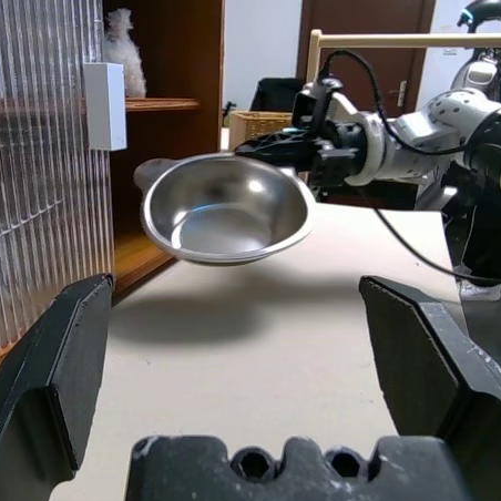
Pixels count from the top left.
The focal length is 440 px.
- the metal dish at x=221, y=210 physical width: 139 millimeters.
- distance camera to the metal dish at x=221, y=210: 401 millimeters.
